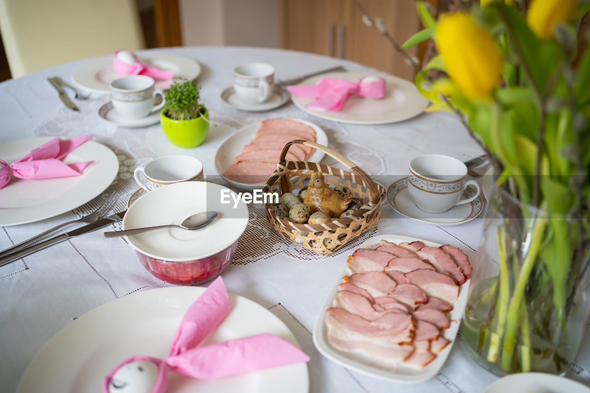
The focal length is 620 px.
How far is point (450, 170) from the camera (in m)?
0.870
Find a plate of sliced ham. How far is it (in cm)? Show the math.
Location: (395, 308)
Opposite edges: (336, 362), (459, 249)
Size in pixels = sqrt((459 - 336)^2 + (362 - 249)^2) = 167 px
Actual size ≈ 18.1 cm
Depth = focal length * actual size / size in pixels = 620 * 18.1 / 167 = 67.2 cm
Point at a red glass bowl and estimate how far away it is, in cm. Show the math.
Location: (189, 268)
Opposite edges: (147, 270), (229, 263)
Size in pixels = sqrt((229 - 147)^2 + (270 - 263)^2) = 82 px
Actual size ≈ 9.5 cm
Depth = focal length * actual size / size in pixels = 620 * 9.5 / 82 = 71.8 cm
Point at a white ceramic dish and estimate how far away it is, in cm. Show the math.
Location: (399, 370)
Opposite edges: (313, 343), (462, 316)
Size in pixels = sqrt((462 - 313)^2 + (343 - 316)^2) = 151 px
Actual size ≈ 15.4 cm
Depth = focal length * actual size / size in pixels = 620 * 15.4 / 151 = 63.2 cm
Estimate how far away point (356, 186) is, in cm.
87.0
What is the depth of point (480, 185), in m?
0.906
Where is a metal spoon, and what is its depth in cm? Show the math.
Location: (185, 225)
Opposite edges: (104, 236), (216, 217)
Size in pixels = sqrt((216 - 104)^2 + (236 - 217)^2) = 114 px
Actual size ≈ 14.0 cm
Depth = focal length * actual size / size in pixels = 620 * 14.0 / 114 = 76.1 cm
